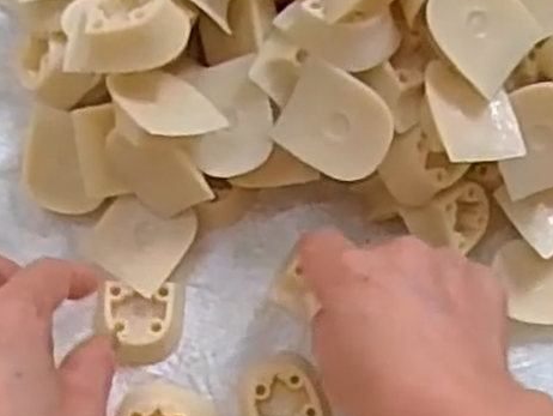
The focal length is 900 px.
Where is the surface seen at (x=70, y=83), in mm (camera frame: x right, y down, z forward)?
(-93, -56, 416)

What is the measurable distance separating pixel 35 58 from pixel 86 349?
0.150 metres

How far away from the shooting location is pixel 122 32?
346 millimetres

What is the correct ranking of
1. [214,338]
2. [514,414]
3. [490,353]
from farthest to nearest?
[214,338] → [490,353] → [514,414]

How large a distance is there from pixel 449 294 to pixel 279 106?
0.348 feet

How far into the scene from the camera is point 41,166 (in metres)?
0.407

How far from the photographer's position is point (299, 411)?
1.299 feet

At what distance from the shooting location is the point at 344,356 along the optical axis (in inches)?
13.06

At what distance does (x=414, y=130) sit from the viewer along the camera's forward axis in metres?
0.375

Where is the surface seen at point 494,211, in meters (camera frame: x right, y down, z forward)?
(0.101, 0.002, 0.412)

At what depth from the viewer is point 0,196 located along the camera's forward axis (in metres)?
0.421

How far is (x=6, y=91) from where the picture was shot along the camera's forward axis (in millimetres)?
439

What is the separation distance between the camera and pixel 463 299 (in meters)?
0.340

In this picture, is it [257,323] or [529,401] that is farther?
[257,323]

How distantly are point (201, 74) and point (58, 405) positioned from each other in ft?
0.528

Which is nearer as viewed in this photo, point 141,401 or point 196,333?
point 141,401

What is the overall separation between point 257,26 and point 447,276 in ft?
0.429

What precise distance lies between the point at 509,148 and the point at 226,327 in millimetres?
152

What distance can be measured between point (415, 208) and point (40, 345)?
17.9cm

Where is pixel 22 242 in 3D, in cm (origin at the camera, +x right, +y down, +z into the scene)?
(-11.7, 1.6, 42.0)

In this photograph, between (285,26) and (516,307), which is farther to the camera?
(516,307)

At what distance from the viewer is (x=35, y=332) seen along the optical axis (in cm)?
28.9

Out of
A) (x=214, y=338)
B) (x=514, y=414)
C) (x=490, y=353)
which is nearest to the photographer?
(x=514, y=414)
